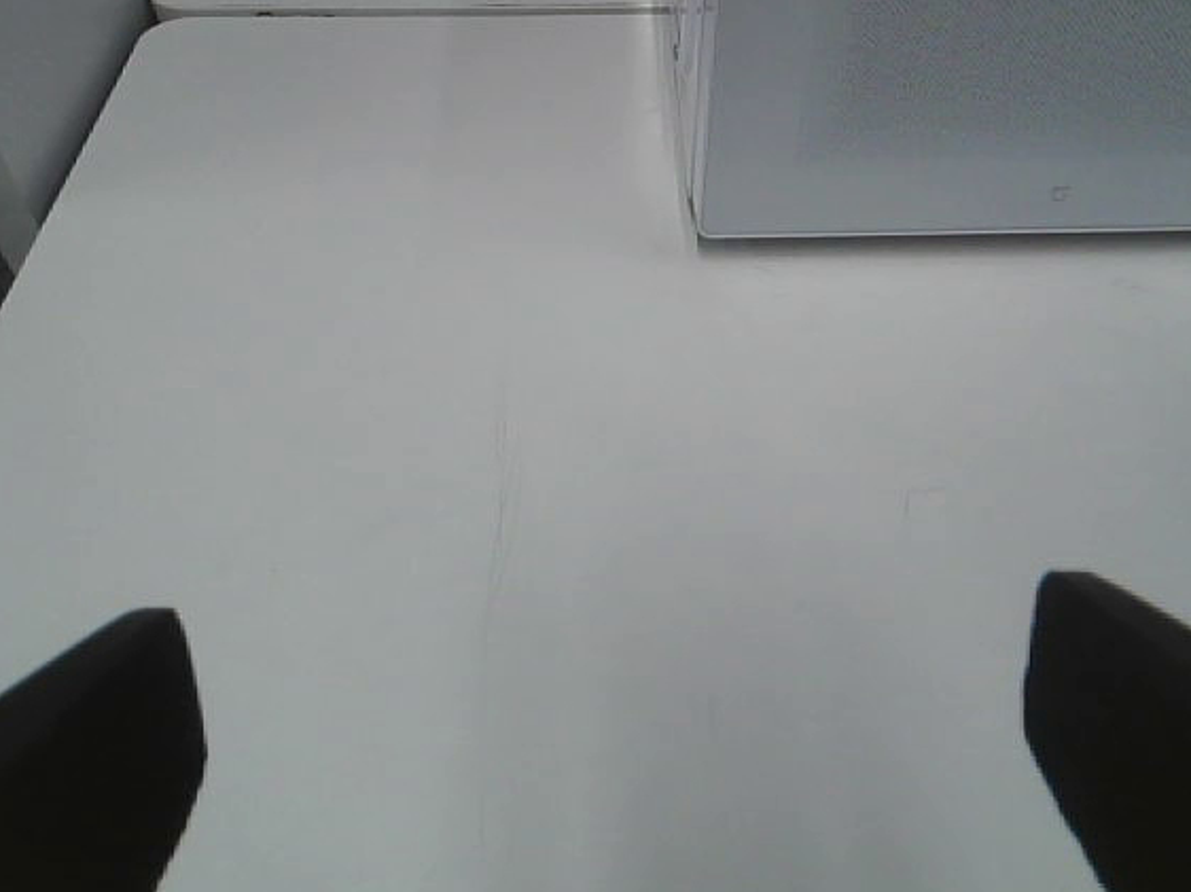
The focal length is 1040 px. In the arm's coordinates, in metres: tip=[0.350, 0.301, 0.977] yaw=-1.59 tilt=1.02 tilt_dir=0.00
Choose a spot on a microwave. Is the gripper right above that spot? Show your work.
Microwave: at (1005, 96)
Where the gripper would land: below the picture
Gap right in the picture ≈ 0.171 m
Gap up in the picture ≈ 0.352 m
Picture right, in the arm's axes = (cos(yaw), sin(yaw)) = (cos(-1.59), sin(-1.59)) = (-0.019, -1.000)
Picture up, in the arm's axes = (-sin(yaw), cos(yaw)) = (1.000, -0.019)
Move = gap right * picture right + gap up * picture up = 0.171 * (-0.019, -1.000) + 0.352 * (1.000, -0.019) = (0.349, -0.178) m
Target = tip + move = (0.350, 0.301) + (0.349, -0.178) = (0.699, 0.123) m
Distance to move = sqrt(0.349^2 + (-0.178)^2) = 0.392 m
Lined up (within 0.02 m)? 0.392 >= 0.02, so no
